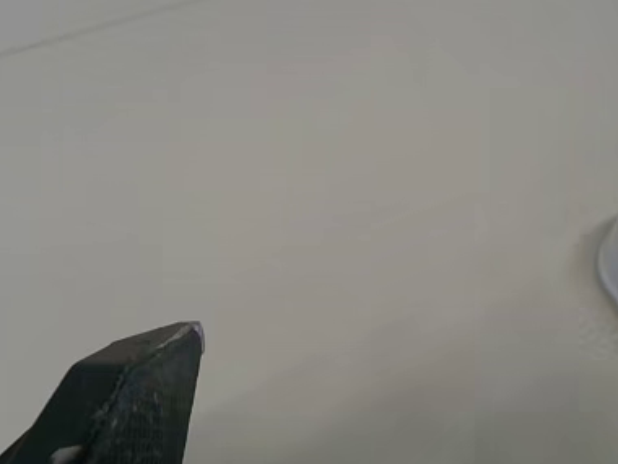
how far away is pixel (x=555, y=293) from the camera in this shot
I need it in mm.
169 mm

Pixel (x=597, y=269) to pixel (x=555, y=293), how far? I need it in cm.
1.6 cm

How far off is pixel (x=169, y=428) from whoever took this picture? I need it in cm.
8.6 cm

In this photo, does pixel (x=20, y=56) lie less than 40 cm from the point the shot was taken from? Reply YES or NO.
YES

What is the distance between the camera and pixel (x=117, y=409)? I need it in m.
0.071 m

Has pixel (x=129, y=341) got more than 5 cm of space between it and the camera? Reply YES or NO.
YES

